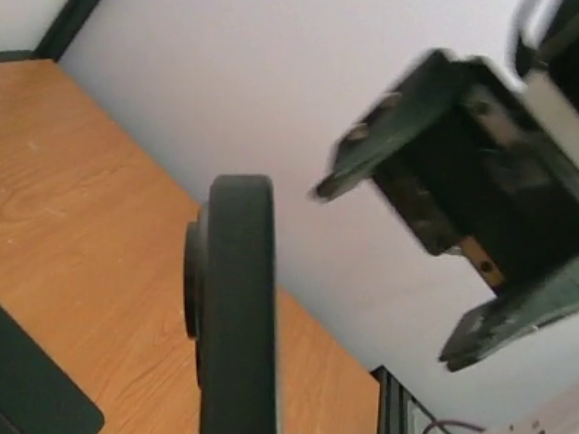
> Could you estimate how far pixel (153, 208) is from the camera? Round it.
I'd say 75 cm.
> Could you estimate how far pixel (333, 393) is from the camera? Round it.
I'd say 77 cm.
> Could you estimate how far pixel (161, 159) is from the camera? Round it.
I'd say 89 cm.
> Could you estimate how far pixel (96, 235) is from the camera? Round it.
I'd say 62 cm.
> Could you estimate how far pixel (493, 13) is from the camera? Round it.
I'd say 77 cm.
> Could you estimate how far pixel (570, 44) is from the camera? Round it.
I'd say 22 cm.
